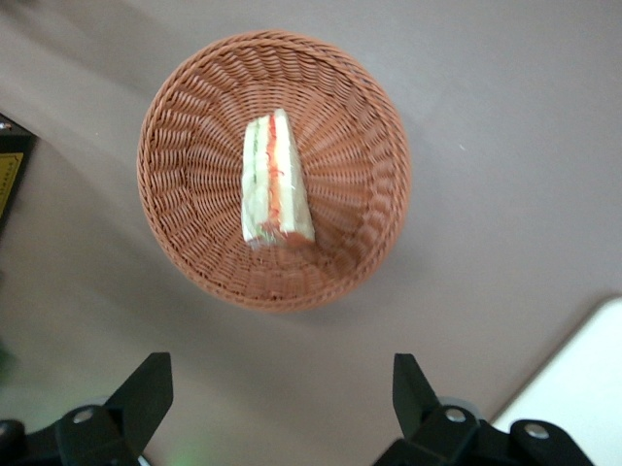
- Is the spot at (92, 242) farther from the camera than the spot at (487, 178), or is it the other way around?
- The spot at (92, 242)
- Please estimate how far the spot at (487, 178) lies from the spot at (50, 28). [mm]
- Approximately 529 mm
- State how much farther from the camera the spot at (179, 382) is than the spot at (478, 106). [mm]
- Approximately 135 mm
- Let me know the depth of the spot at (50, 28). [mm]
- Approximately 434 mm
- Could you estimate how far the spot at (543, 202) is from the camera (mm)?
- Approximately 422 mm
